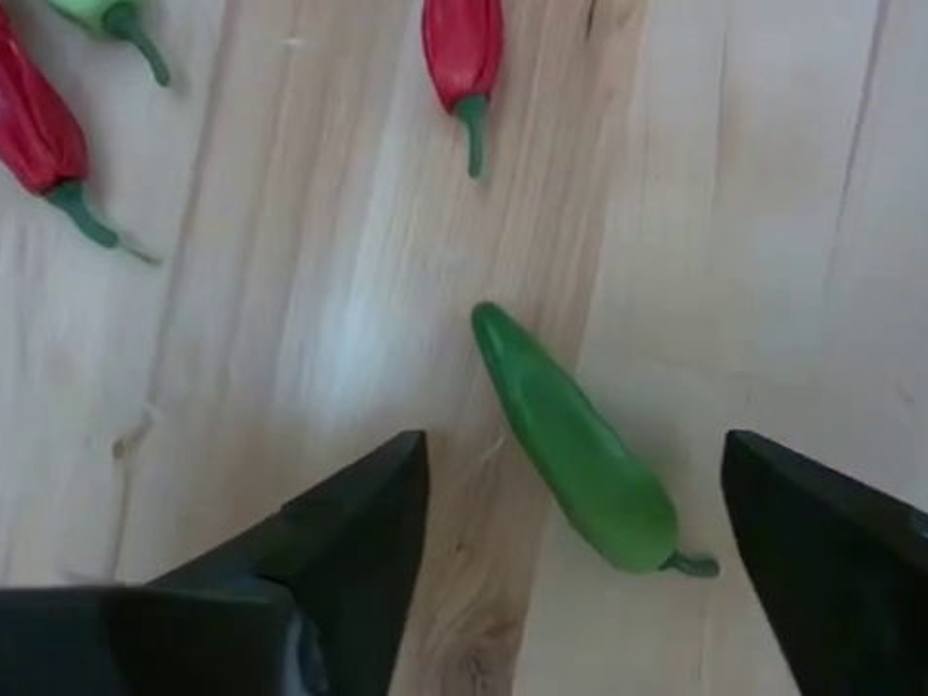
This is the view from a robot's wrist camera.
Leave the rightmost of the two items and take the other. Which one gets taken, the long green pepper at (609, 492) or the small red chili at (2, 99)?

The small red chili

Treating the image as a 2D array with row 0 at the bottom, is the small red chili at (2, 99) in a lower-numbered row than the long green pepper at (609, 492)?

No

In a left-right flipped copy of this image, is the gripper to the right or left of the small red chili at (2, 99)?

Left

